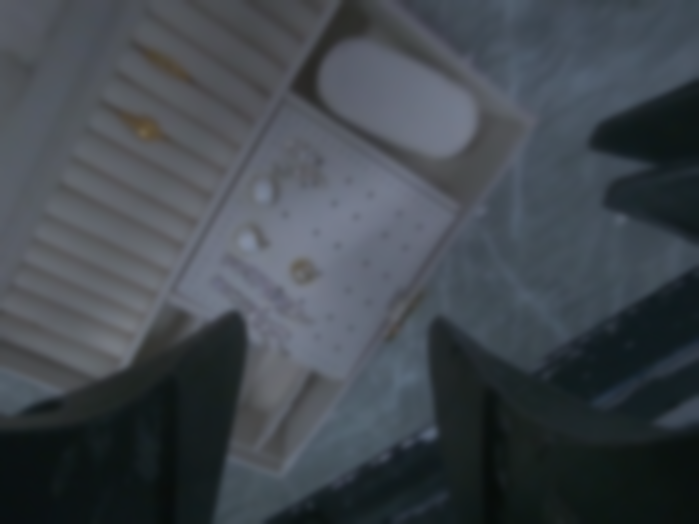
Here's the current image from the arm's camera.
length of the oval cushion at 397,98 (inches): 3
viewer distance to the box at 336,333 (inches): 9
